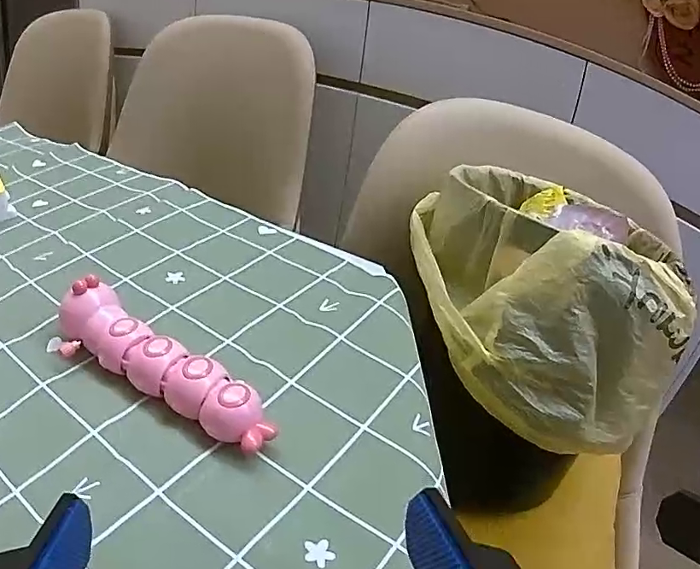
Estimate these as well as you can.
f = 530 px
**how much deeper in the frame is pixel [586, 27] than pixel [621, 288]
I need it in metres.**
0.672 m

**depth check: pixel [406, 224] vs pixel [220, 251], which is farther**
Pixel [406, 224]

**Where along the depth axis is pixel [463, 138], counting from the camera? I need it in metres.**
0.497 m

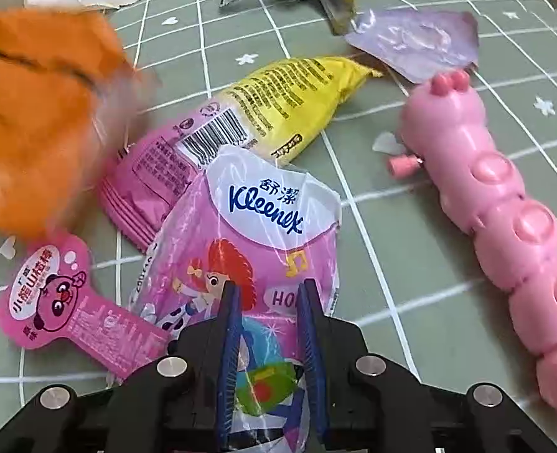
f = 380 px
**how much deeper in the frame is pixel [63, 69] than pixel [289, 311]
I need it in metres.**
0.037 m

**depth check: pixel [446, 119] vs pixel [547, 75], which is farther**
Pixel [547, 75]

**Where along the depth axis is pixel [547, 391], counting from the camera? I need it in metres.**
0.088 m

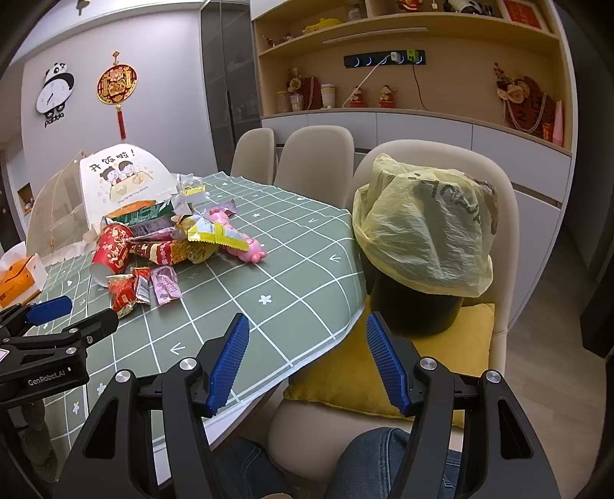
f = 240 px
**how much deeper in the frame is pixel [211, 181] than pixel [319, 374]
I need it in metres.**
0.240 m

**depth check: pixel [246, 110] vs pixel [250, 206], which is farther**
Pixel [246, 110]

**Where along the depth axis is pixel [261, 151], counting from the camera? I need it in metres.**
1.302 m

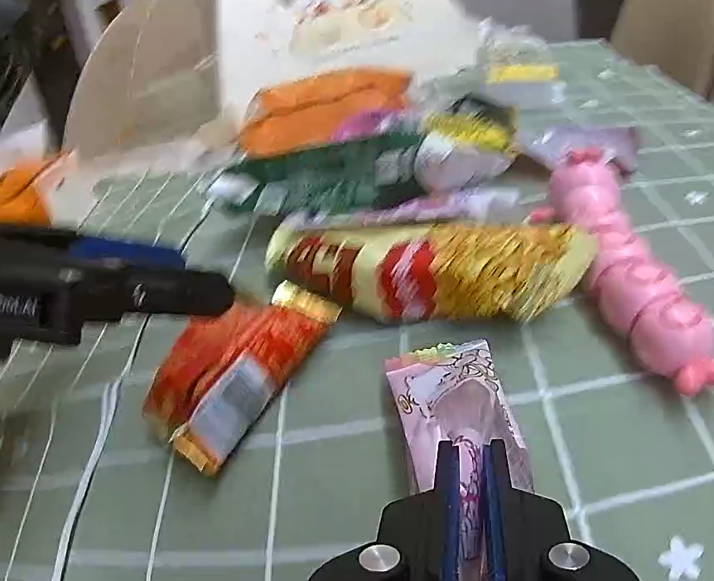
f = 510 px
**how much deeper in the frame is pixel [196, 263] than pixel [47, 485]
I need it in metres.**
0.123 m

**depth check: pixel [223, 216] vs pixel [432, 558], which is farther**
Pixel [223, 216]

**Where along the depth axis is pixel [333, 292], counting from the camera? I need it in metres.**
0.226 m

